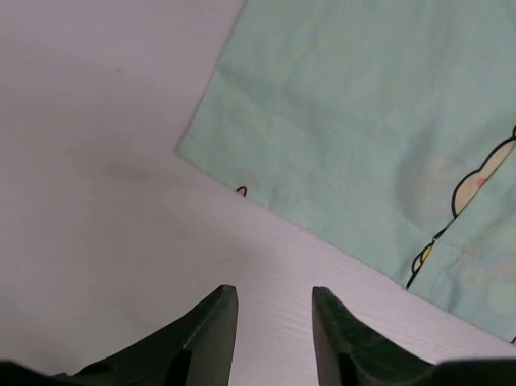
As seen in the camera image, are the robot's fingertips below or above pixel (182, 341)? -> above
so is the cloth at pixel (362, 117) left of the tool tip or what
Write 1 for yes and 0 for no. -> 0
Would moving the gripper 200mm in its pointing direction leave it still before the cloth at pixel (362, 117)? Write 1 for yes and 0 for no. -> 0
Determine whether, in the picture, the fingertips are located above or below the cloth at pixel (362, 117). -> below
